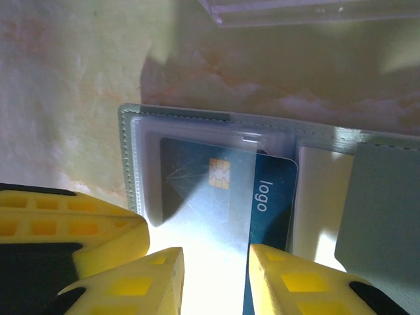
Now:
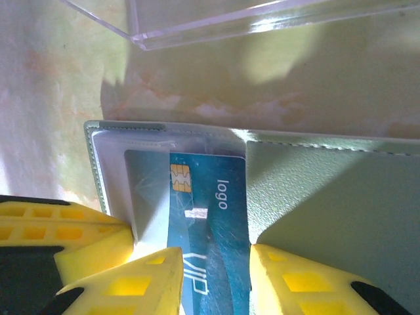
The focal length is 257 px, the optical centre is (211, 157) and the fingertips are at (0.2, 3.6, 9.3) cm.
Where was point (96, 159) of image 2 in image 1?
[133, 149]
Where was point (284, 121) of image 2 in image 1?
[402, 123]
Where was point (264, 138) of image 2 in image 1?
[383, 141]
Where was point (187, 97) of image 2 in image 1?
[268, 86]
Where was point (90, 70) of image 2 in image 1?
[131, 45]
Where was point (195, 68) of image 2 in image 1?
[287, 53]
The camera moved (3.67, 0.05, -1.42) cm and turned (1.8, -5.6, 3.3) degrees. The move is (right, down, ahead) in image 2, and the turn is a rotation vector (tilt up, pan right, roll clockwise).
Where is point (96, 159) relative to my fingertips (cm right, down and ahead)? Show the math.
Same point in image 1: (133, 149)
Lens distortion: small
With the camera's turn undone = (133, 149) rotated by (-1.8, 5.6, -3.3) degrees = (160, 161)
Shift in x = 160 - 96 = 64 px
Pixels from centre = 160 - 211 = -51 px
Depth = (focal length · move right - pixels from centre · move ahead) / shift = (257 · 3.67 - (-51) · (-1.42)) / 64 = (943.19 - 72.42) / 64 = 870.77 / 64 = 13.6 cm
Right of the camera = (x - centre x) · depth / focal length = (96 - 211) · 13.6 / 257 = -6.1 cm
Down from the camera = (y - centre y) · depth / focal length = (159 - 157) · 13.6 / 257 = 0.1 cm
From the fingertips = (right, down, depth) - fingertips = (-6.1, 0.1, 13.6) - (0.2, 3.6, 9.3) = (-6.3, -3.5, 4.3) cm
Between the fingers? no
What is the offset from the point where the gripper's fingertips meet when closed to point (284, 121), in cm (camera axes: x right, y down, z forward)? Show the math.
Same point in image 1: (402, 123)
Lens distortion: small
With the camera's turn undone = (402, 123) rotated by (-1.8, 5.6, -3.3) degrees = (441, 116)
Shift in x = 441 - 284 = 157 px
Pixels from centre = 441 - 211 = 230 px
Depth = (focal length · move right - pixels from centre · move ahead) / shift = (257 · 3.67 - 230 · (-1.42)) / 157 = (943.19 - (-326.6)) / 157 = 1269.79 / 157 = 8.1 cm
Right of the camera = (x - centre x) · depth / focal length = (284 - 211) · 8.1 / 257 = 2.3 cm
Down from the camera = (y - centre y) · depth / focal length = (121 - 157) · 8.1 / 257 = -1.1 cm
From the fingertips = (right, down, depth) - fingertips = (2.3, -1.1, 8.1) - (0.2, 3.6, 9.3) = (2.1, -4.7, -1.2) cm
Between the fingers? no
